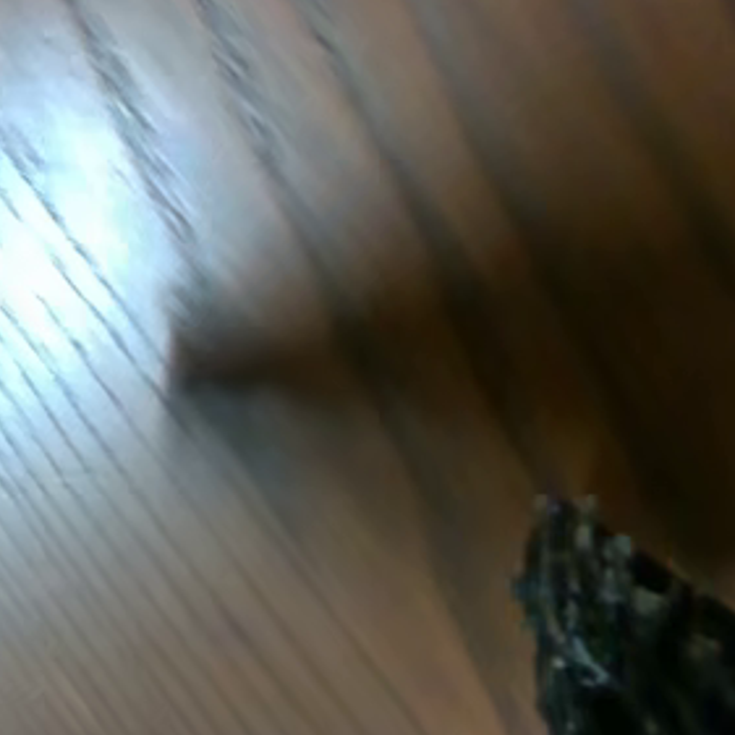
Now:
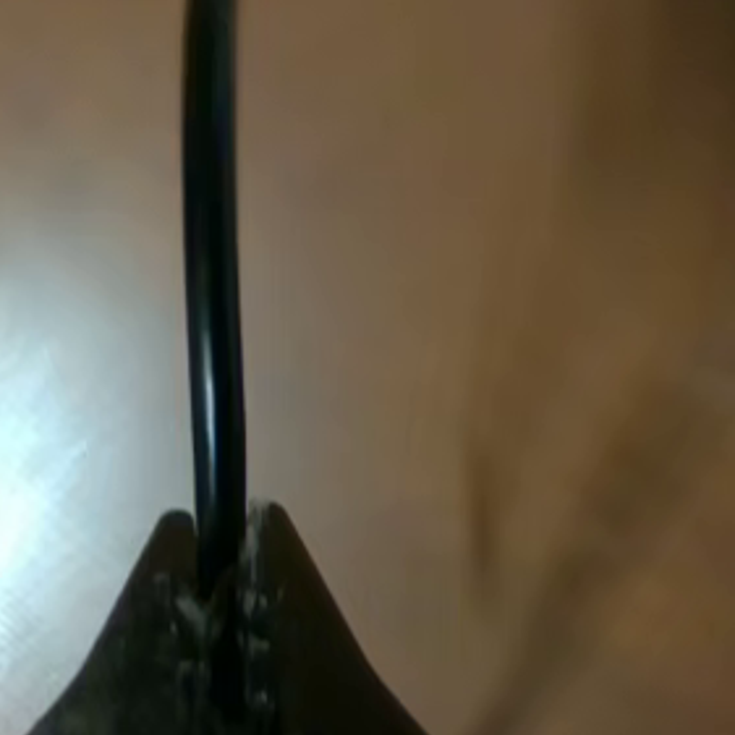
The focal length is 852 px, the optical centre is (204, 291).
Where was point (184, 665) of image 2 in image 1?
on the gripper
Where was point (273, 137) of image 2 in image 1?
out of view
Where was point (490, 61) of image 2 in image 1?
out of view
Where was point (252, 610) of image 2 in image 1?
on the gripper
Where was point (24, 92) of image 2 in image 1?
out of view
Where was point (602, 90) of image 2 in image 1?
out of view
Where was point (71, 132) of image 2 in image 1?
out of view
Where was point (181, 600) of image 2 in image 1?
on the gripper
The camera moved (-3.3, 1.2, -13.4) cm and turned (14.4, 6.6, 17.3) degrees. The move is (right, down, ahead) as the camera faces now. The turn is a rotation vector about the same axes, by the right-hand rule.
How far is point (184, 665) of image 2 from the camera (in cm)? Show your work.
Match in image 1: it moves with the camera, so can't triangulate
Estimated depth ≈ 6.4 cm
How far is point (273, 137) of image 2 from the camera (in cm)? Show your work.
Match in image 1: out of view, so can't triangulate
Estimated depth ≈ 23.2 cm
